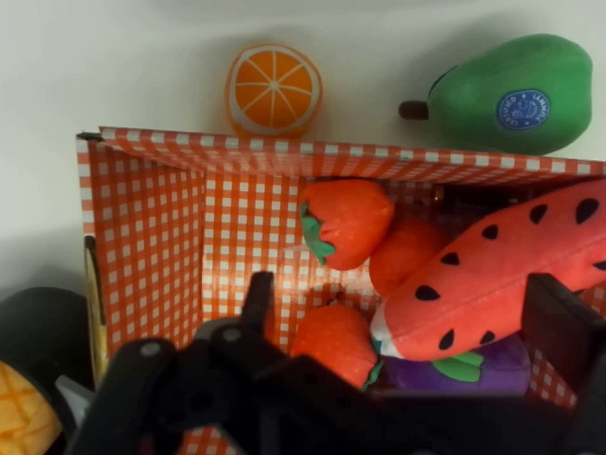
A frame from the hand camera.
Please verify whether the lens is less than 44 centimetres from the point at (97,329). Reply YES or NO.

YES.

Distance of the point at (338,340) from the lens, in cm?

27.3 centimetres.

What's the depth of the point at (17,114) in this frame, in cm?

29.9 centimetres.

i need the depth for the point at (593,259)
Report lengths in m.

0.184 metres.

